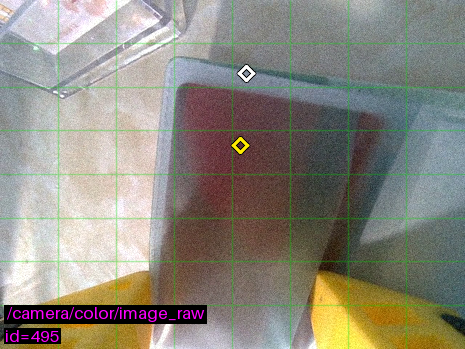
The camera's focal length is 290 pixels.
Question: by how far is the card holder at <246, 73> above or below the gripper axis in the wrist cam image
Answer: up by 65 mm

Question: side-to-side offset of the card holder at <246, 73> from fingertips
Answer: right by 3 mm

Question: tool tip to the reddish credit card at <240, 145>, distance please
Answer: 47 mm

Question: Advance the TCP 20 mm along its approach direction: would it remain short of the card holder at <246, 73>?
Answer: no

